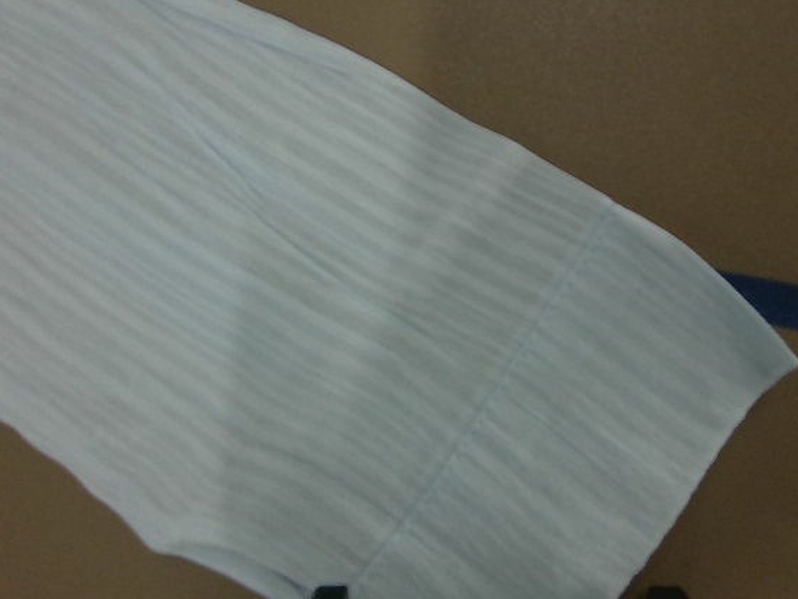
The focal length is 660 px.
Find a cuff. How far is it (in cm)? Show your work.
Pixel: (610, 387)
Edge pixels: (488, 399), (670, 525)
Span in the image = √((670 - 488)² + (525 - 399)²) = 221 px
Real span ≈ 5.0 cm
Depth = focal length · real span / span in the image = 660 · 5.0 / 221 = 14.9 cm
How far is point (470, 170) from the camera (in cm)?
15.1
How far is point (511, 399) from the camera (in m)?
0.151
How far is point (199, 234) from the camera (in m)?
0.157
